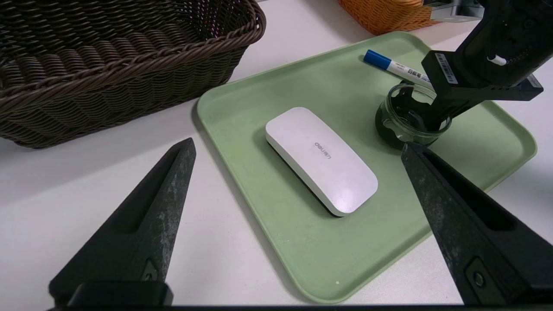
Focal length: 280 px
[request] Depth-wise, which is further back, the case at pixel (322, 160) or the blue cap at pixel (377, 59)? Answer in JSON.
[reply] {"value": "blue cap"}
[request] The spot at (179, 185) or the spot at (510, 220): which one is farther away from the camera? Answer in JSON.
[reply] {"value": "spot at (179, 185)"}
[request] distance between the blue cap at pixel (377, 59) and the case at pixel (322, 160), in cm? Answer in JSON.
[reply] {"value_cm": 21.9}
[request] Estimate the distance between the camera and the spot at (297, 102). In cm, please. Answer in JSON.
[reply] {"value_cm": 36.0}
